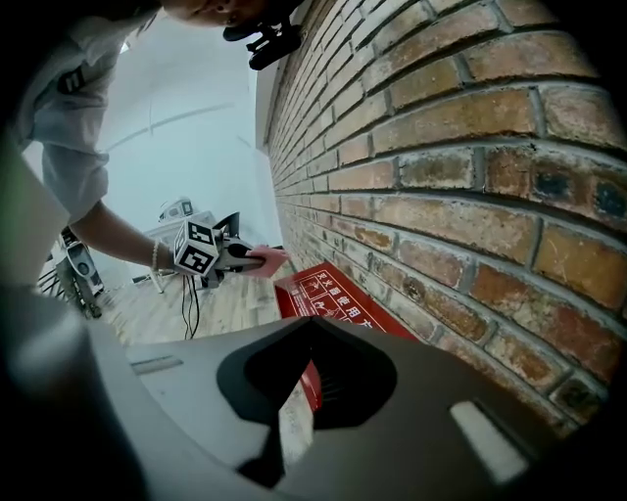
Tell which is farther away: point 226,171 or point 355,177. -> Point 226,171.
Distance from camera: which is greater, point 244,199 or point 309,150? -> Point 244,199.
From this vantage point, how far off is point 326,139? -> 36 centimeters.
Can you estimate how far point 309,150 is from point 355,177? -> 30 centimeters.
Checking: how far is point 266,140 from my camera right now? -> 147 centimeters.
